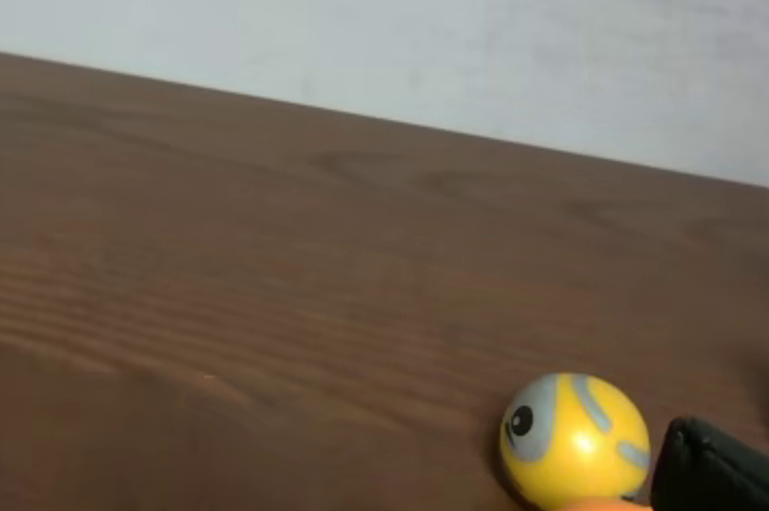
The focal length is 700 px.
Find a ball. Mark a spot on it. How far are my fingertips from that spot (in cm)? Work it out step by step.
Where the fingertips would meet: pixel (305, 457), depth ≈ 9.5 cm
Ball: pixel (572, 432), depth ≈ 26.4 cm
Forward = object depth - fingertip depth = 26.4 - 9.5 = 16.9 cm
Right of the fingertips ≈ 10.0 cm
Down from the fingertips ≈ 5.1 cm
Distance = √(forward² + right² + down²) = √(16.9² + 10.0² + 5.1²) = 20.3 cm
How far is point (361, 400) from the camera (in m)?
0.334
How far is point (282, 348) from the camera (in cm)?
35.7
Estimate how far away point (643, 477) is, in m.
0.266
